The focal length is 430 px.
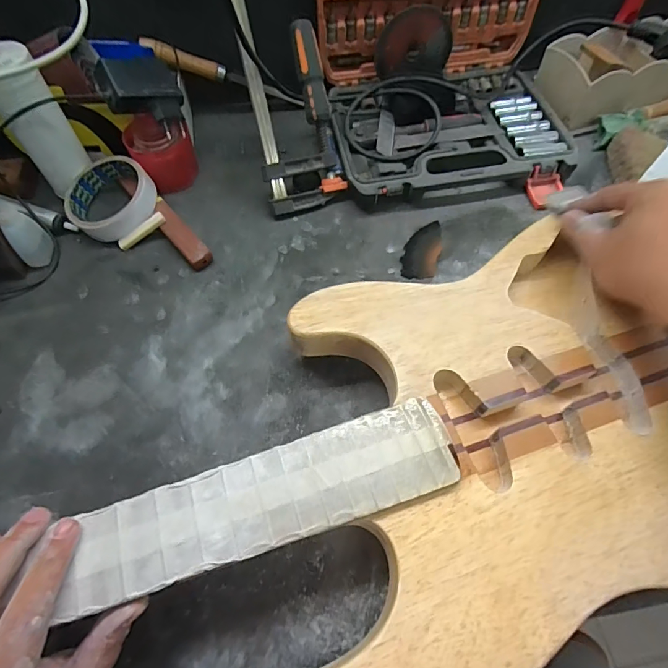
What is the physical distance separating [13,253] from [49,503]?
0.232 meters

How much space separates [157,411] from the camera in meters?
0.353

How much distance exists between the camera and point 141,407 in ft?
1.162

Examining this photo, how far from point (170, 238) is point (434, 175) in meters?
0.275

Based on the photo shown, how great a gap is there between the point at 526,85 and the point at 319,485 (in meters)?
0.530

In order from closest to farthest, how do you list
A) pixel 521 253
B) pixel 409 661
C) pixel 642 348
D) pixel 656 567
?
1. pixel 409 661
2. pixel 656 567
3. pixel 642 348
4. pixel 521 253

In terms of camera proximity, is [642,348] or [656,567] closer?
[656,567]

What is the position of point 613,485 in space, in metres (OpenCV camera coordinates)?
(0.177, 0.096, 0.273)

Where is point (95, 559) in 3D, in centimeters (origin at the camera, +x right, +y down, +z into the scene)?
(-13.0, 12.3, 23.6)

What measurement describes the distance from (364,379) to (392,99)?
0.328 meters

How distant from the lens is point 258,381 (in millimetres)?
364

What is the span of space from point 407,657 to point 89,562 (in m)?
0.177

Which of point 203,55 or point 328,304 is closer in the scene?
point 328,304

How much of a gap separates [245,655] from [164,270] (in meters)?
0.325

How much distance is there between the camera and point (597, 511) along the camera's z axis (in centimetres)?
26.4

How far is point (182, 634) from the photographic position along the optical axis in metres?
0.276

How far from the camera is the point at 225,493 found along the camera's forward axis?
0.838 feet

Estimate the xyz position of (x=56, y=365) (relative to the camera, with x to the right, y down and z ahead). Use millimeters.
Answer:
(-238, 27, 370)

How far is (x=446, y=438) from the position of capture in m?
0.278

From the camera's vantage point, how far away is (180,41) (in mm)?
474

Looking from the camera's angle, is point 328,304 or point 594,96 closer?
point 328,304

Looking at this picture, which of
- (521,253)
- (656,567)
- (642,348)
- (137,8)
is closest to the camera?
(656,567)

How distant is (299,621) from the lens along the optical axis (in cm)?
28.0
